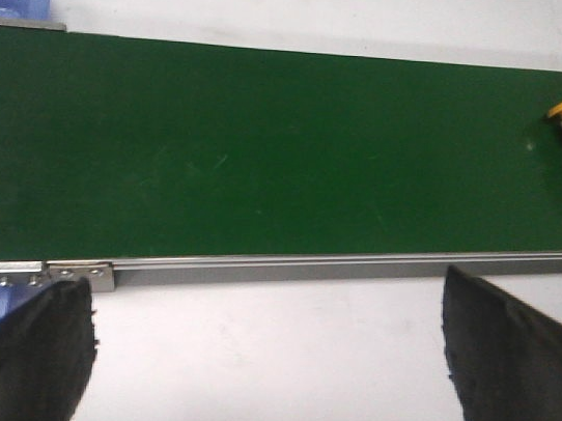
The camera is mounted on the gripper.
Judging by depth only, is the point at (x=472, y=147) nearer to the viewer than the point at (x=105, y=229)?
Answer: No.
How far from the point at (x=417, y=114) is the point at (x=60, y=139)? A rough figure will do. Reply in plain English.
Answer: Measured in 3D, the distance from the point at (x=60, y=139) to the point at (x=417, y=114) is 24 cm.
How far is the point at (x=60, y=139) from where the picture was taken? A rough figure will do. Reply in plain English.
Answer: The distance from the camera to the point at (x=60, y=139) is 30 cm.
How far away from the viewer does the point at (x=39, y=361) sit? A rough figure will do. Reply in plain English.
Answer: From the look of it, the point at (x=39, y=361) is 8 cm from the camera.
